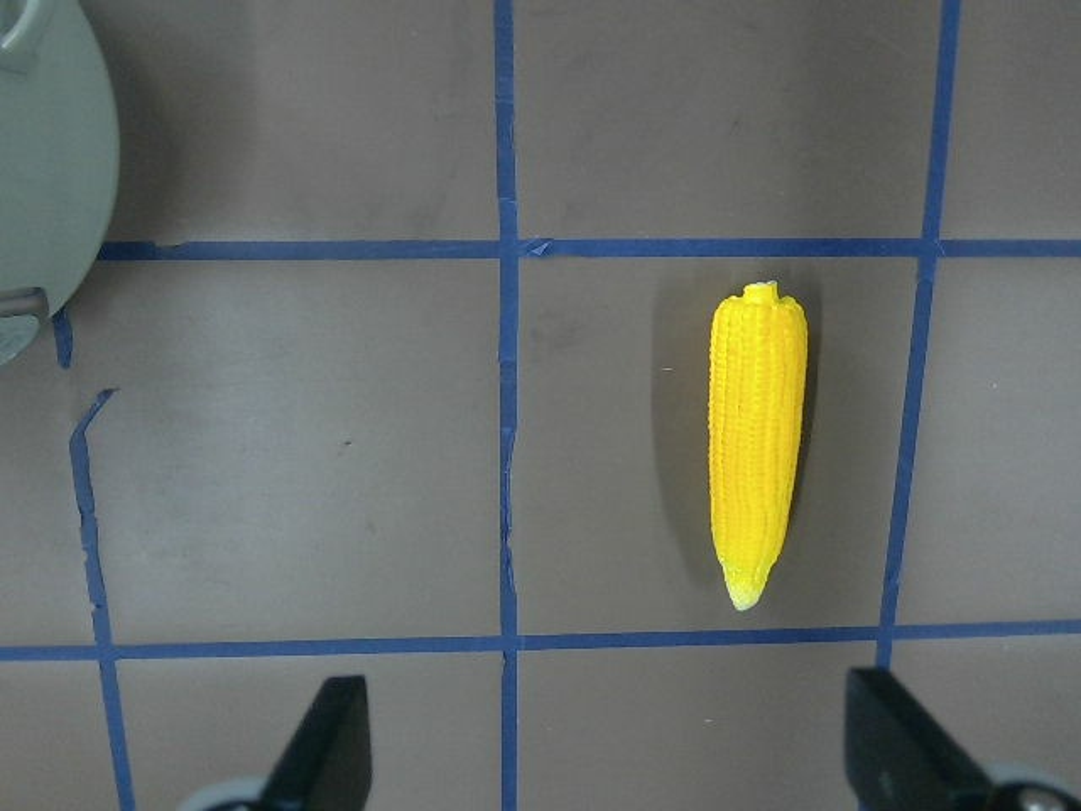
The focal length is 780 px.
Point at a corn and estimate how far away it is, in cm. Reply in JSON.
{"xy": [760, 328], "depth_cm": 40.3}
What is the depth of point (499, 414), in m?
0.451
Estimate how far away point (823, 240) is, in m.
0.437
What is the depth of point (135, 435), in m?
0.444
